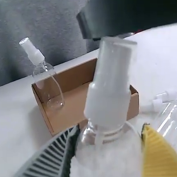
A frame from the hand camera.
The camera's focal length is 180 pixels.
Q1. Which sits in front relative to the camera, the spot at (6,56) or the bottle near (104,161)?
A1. Closer: the bottle near (104,161)

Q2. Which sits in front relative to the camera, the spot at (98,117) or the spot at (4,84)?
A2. Closer: the spot at (98,117)

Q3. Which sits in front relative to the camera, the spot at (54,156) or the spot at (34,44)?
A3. Closer: the spot at (54,156)

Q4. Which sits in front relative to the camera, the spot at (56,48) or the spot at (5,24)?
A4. Closer: the spot at (5,24)

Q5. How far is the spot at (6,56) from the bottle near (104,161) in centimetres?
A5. It's about 43.6cm.

